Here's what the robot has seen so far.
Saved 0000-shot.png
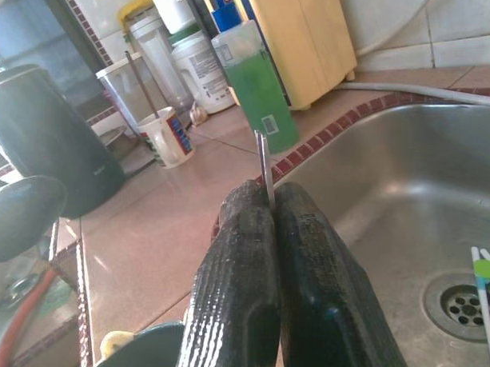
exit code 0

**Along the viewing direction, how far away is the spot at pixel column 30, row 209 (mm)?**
130

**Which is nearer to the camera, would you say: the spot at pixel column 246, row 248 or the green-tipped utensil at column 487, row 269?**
spot at pixel column 246, row 248

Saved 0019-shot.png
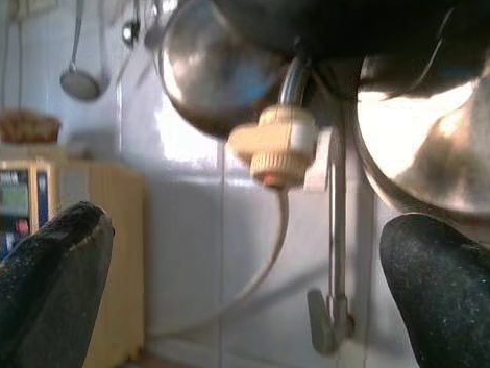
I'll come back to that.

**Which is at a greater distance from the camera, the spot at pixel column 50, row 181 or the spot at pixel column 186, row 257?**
spot at pixel column 186, row 257

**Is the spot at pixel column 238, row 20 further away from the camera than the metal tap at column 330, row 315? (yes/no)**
no

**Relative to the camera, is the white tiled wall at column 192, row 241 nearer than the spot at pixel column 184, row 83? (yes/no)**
no

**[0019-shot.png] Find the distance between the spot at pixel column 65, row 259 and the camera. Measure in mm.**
68

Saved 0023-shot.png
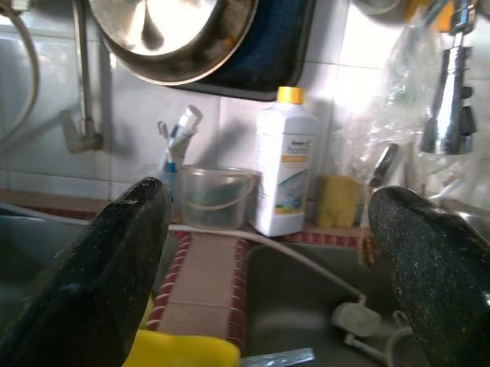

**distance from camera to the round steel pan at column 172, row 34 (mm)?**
427

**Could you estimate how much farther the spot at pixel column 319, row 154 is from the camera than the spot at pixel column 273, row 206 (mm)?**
80

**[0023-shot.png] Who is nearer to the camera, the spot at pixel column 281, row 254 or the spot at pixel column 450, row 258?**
spot at pixel column 450, row 258

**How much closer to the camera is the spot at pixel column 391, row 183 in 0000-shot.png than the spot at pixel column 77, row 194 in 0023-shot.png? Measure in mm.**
87

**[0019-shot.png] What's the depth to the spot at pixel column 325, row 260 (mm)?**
491

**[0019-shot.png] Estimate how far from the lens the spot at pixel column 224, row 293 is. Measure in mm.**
559

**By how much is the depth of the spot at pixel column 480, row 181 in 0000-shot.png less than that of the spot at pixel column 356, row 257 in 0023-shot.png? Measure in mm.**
95

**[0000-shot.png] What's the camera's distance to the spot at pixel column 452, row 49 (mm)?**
427

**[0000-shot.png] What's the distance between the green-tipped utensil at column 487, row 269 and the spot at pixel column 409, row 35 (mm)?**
333

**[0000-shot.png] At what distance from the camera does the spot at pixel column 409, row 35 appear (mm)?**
463

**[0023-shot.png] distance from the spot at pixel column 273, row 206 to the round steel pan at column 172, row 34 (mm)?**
284

